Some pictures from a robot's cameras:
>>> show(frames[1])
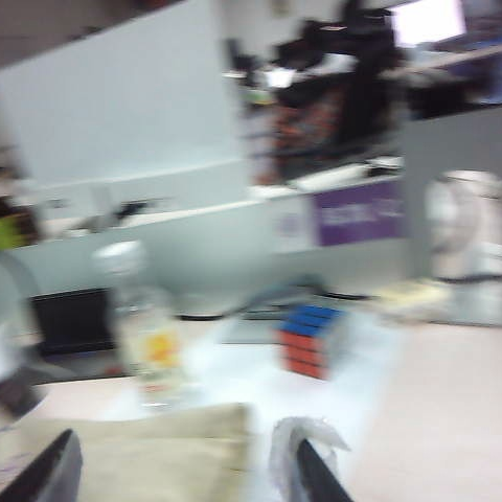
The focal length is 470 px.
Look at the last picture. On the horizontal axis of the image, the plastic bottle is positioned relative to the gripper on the left.
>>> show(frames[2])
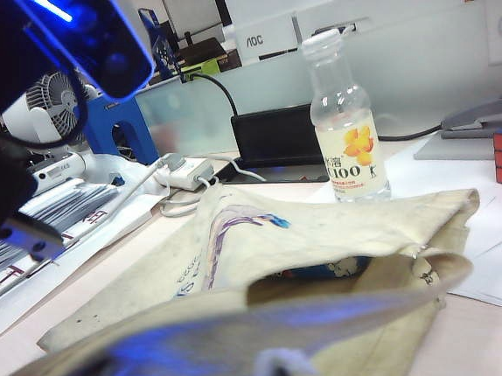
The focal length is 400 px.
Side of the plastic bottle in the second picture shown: right.
